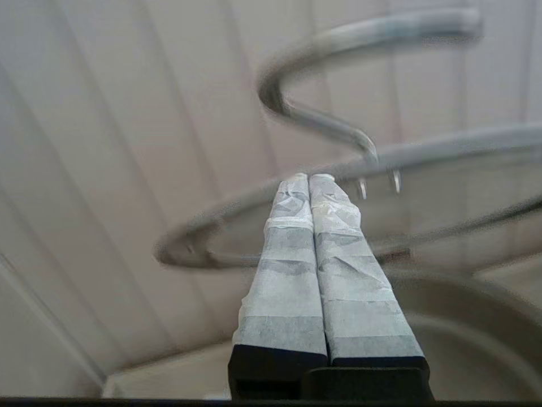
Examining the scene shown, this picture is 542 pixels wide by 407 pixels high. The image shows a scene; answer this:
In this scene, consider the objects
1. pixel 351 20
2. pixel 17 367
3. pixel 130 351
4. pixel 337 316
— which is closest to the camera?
pixel 337 316

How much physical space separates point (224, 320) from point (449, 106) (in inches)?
16.05

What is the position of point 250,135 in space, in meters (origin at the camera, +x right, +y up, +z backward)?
(-0.022, 0.074, -0.405)

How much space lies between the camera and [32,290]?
0.48 m

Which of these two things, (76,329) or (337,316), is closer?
(337,316)

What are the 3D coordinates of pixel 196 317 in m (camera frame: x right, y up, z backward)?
(-0.108, -0.165, -0.531)

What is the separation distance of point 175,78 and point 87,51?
8.2cm

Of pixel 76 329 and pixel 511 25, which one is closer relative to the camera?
pixel 511 25

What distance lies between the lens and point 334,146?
0.42m

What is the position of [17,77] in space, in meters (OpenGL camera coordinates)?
(-0.241, 0.120, -0.354)

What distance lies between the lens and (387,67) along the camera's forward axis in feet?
1.26

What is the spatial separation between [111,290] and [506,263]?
54.5 cm

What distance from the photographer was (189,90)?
375mm

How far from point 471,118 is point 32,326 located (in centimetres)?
60.5

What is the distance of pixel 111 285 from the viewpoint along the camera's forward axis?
19.24 inches

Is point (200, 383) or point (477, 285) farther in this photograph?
point (200, 383)

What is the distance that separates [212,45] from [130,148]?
0.457 ft

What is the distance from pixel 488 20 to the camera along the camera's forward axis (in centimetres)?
36.9

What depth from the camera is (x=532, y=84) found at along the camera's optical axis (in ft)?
1.33

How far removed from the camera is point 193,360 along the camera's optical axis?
52.5cm

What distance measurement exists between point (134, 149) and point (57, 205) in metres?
0.12

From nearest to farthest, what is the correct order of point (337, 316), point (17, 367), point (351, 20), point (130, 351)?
point (337, 316) < point (351, 20) < point (17, 367) < point (130, 351)

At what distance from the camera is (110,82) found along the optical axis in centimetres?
36.4
